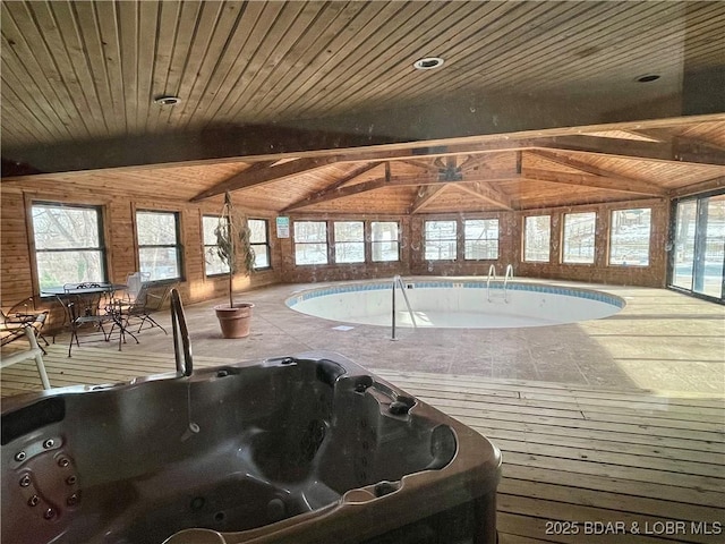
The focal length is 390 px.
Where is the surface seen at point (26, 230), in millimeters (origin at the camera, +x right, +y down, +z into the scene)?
(-4137, -509, 4852)

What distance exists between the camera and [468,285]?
359 inches

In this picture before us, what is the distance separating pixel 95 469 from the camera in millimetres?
2018

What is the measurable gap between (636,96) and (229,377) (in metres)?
3.21

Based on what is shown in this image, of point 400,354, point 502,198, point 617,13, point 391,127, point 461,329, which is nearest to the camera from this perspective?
point 617,13

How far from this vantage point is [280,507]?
7.12 feet

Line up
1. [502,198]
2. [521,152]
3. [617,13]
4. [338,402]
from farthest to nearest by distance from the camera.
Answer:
[502,198], [521,152], [338,402], [617,13]

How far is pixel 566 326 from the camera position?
4777 mm

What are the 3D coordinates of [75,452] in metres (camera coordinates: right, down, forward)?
(-1.44, 0.90, 1.97)

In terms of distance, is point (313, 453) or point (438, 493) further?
point (313, 453)

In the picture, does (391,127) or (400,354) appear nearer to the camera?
(391,127)

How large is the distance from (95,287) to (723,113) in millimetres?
6079

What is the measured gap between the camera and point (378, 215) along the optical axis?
35.1 ft

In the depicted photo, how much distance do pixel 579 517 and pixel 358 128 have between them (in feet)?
9.27

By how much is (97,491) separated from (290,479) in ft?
3.21

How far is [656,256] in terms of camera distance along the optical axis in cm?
761

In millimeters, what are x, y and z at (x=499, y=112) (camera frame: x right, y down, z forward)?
(990, -1154, 2855)

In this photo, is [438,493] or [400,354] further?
[400,354]

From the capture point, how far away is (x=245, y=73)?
7.47ft

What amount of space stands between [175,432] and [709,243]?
7.83m

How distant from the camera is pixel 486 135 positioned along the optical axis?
297 centimetres

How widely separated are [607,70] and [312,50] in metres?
1.79

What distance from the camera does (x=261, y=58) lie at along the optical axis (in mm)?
2084
